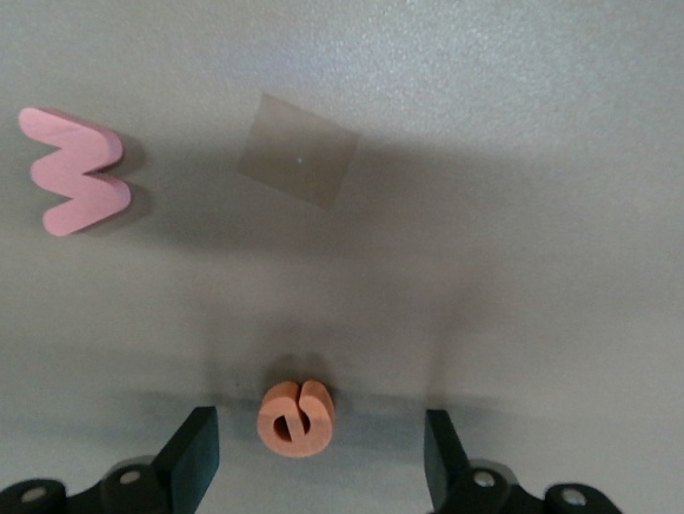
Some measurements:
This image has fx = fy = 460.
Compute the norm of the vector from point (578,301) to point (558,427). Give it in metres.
0.045 m
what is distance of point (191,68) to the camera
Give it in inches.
5.0 in
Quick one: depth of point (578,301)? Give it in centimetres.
13.7 cm
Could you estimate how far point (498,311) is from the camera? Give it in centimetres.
14.0 cm
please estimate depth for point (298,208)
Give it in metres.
0.136 m
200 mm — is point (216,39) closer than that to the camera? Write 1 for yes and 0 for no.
1
